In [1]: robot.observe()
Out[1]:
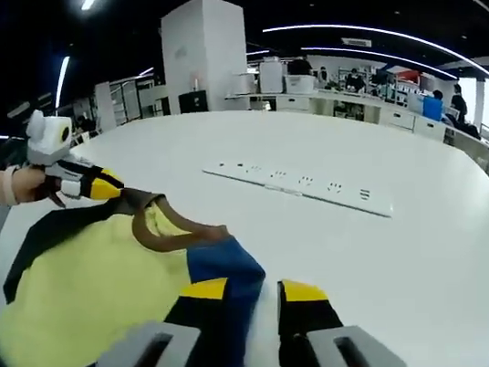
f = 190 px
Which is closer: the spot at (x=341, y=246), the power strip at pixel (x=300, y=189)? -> the spot at (x=341, y=246)
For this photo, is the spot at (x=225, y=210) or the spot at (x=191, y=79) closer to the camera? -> the spot at (x=225, y=210)
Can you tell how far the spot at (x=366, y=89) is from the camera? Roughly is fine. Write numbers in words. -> one hundred sixty-three inches
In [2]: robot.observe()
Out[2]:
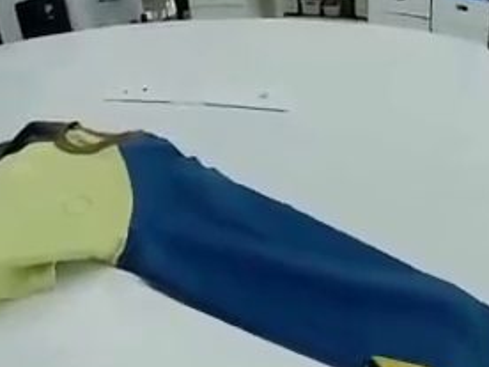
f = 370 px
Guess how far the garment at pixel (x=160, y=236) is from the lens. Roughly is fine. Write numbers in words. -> eleven inches
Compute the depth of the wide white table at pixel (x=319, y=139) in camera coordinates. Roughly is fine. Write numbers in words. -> seventeen inches
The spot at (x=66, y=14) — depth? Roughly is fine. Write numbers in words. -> ninety-three inches
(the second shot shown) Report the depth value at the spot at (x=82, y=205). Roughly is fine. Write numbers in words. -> thirteen inches
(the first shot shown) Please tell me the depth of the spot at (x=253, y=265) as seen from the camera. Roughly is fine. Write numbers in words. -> five inches
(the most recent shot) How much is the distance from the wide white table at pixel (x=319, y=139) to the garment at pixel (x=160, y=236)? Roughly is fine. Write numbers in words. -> nine inches
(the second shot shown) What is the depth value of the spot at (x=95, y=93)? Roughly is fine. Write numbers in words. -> twenty-three inches
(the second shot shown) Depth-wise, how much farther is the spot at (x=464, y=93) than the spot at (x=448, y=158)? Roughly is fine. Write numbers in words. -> six inches
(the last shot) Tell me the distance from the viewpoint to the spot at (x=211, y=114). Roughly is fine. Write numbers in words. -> nineteen inches
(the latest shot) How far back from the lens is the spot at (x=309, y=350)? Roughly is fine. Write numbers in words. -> eight inches
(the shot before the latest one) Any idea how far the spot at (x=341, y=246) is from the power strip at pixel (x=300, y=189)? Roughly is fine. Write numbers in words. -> four inches
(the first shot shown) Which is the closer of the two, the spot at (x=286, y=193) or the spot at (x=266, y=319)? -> the spot at (x=266, y=319)
